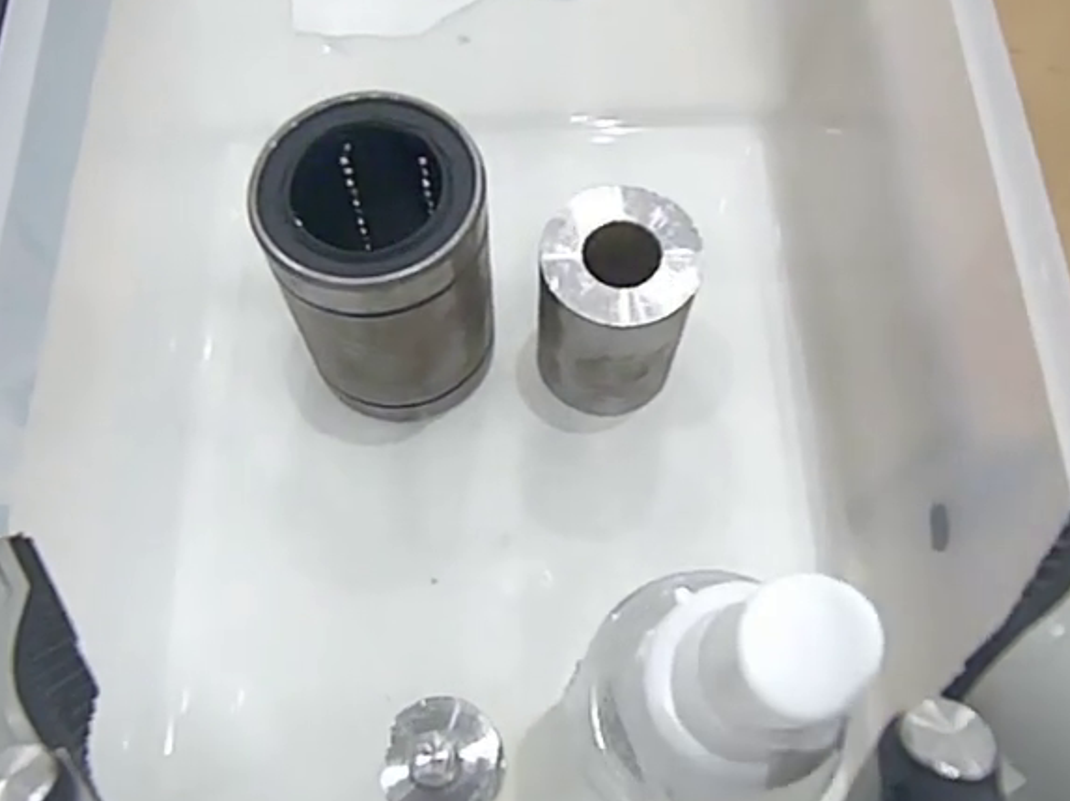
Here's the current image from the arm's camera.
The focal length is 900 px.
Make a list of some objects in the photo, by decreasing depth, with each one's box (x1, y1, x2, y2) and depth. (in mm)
hollow metal cylinder: [248, 95, 493, 420], 218 mm
small metal cylinder part: [538, 185, 702, 415], 216 mm

